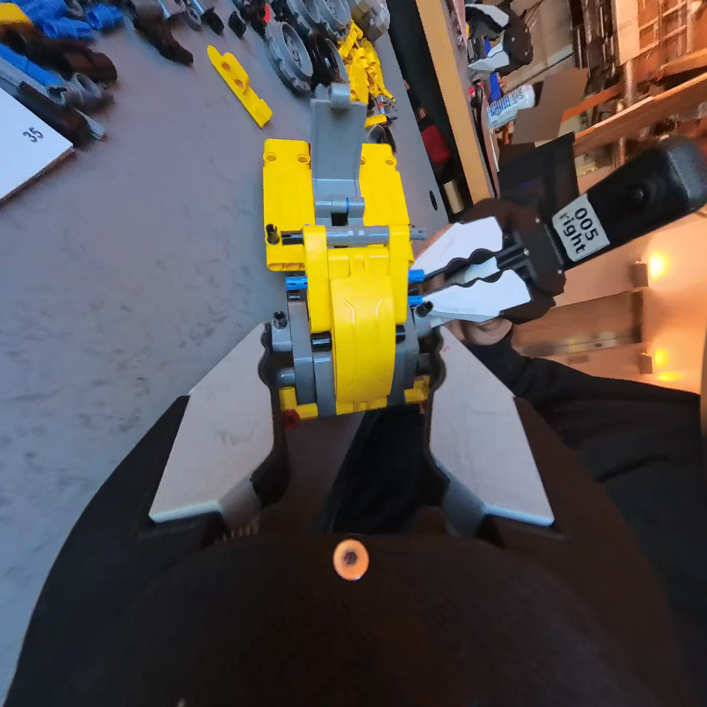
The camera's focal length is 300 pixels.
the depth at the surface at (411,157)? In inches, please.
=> 17.4 in
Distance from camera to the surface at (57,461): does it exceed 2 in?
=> yes
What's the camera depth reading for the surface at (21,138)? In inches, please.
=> 3.4 in
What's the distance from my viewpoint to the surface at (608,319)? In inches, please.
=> 195.7 in
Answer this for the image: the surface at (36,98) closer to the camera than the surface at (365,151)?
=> yes
